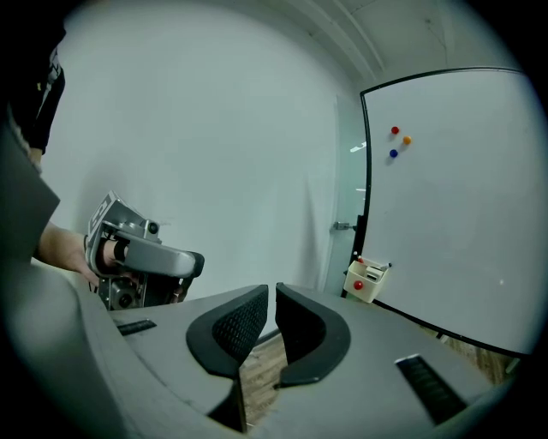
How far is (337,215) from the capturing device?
111.7 cm

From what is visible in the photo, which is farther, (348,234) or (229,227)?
(348,234)

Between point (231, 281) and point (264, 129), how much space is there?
2.932 ft

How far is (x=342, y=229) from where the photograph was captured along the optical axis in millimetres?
1087

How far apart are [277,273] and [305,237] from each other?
0.336 meters

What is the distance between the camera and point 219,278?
64.3cm

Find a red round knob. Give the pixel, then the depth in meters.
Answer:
(359,285), 0.346 meters

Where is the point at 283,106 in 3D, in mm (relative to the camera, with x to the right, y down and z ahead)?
(65, -740, 700)

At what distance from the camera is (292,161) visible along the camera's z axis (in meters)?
0.797

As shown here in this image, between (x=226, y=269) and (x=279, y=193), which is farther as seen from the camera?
(x=279, y=193)

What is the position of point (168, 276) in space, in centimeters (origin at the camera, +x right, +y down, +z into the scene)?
(-10.0, 5.5, 9.6)

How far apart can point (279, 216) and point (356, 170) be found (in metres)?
1.058

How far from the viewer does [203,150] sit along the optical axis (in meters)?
0.519

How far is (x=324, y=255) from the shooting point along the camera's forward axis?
1.157 m

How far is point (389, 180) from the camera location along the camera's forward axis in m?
0.356

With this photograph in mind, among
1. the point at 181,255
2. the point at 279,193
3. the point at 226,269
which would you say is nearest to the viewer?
the point at 181,255

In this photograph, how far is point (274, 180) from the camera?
2.442ft

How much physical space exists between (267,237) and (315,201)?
471 millimetres
